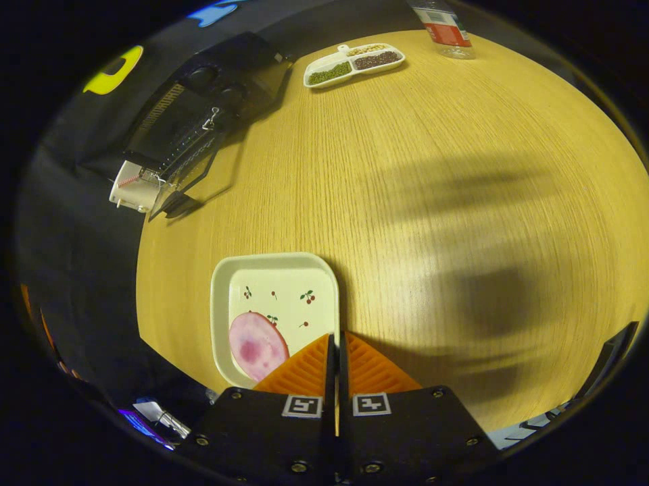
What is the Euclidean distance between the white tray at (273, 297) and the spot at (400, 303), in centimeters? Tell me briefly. 10.6 cm or so.
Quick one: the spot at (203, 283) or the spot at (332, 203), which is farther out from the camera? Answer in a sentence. The spot at (203, 283) is the farther one.
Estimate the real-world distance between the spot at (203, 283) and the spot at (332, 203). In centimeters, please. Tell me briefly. ~20.2 cm
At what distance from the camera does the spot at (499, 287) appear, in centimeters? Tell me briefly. 10.3 cm, roughly.
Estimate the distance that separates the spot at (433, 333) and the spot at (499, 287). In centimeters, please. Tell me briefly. Straight line: 5.6 cm.
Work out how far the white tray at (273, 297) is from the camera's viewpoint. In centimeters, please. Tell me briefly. 17.9 cm.
